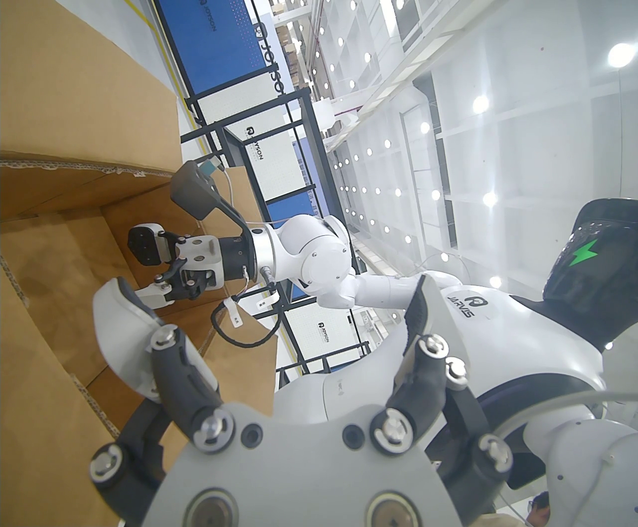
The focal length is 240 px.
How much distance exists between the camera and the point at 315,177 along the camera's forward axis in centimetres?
296.8

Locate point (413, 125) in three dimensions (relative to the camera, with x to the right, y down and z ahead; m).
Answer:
(2.483, -3.255, 5.319)

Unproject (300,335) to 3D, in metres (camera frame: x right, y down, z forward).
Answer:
(-0.060, 0.986, 3.487)

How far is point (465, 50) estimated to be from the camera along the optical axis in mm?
3878

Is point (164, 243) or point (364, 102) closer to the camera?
point (164, 243)

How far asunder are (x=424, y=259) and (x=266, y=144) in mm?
5173

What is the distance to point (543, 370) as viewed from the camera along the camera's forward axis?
29.9 centimetres

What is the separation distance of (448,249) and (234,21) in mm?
5770

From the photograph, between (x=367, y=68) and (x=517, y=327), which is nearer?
(x=517, y=327)

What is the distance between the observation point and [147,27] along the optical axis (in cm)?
219.2

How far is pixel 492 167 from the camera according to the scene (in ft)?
13.98

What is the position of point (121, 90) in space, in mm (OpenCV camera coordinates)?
(-198, -190, 239)

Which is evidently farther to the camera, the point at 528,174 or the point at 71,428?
the point at 528,174

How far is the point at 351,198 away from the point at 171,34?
575.3 cm

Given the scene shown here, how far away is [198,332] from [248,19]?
352.8cm

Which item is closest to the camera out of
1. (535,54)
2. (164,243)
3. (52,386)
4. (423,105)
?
(52,386)

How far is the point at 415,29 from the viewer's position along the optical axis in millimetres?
4038

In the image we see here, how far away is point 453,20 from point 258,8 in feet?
10.79

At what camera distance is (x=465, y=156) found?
15.148 feet

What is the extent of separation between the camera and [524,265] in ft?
14.21

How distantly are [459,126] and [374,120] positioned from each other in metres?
2.36

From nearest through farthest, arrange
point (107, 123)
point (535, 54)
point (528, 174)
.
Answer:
point (107, 123) < point (535, 54) < point (528, 174)

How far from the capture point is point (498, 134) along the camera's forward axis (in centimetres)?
398.1
